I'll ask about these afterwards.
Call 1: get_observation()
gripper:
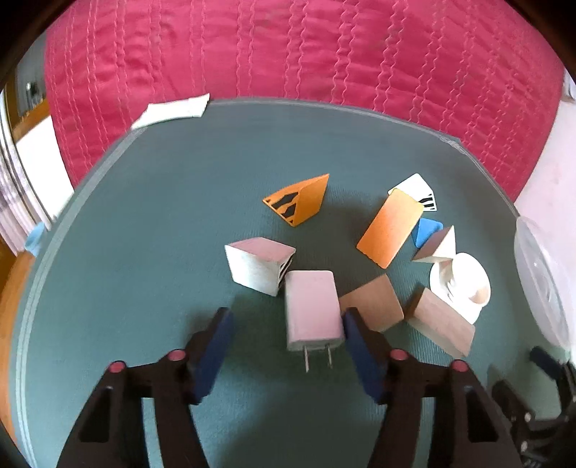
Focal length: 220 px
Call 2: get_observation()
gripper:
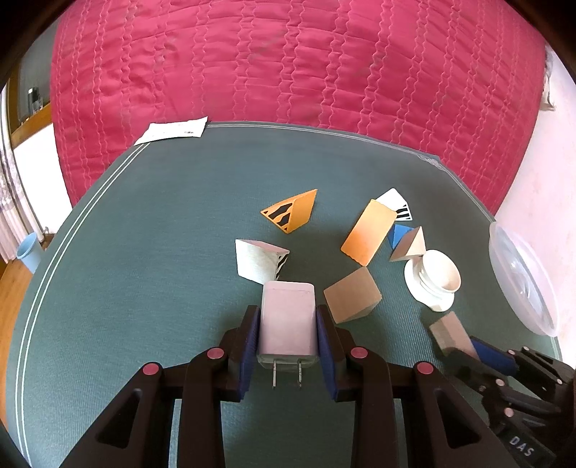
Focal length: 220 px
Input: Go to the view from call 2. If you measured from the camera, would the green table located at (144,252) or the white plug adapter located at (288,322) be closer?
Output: white plug adapter
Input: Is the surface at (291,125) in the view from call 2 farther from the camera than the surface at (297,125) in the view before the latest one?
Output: Yes.
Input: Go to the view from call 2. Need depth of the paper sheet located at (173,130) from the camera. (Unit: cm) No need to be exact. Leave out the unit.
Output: 36
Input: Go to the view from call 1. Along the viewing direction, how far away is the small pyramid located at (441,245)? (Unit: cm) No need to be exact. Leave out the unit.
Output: 14
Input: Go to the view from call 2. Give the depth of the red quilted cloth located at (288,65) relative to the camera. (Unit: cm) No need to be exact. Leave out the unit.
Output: 35
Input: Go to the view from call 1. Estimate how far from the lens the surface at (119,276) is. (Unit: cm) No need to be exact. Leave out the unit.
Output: 14
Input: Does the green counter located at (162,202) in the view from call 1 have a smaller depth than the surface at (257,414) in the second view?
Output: No.
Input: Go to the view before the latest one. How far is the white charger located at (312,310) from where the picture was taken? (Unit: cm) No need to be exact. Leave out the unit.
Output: 11
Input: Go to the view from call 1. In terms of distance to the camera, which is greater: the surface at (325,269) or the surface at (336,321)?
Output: surface at (325,269)
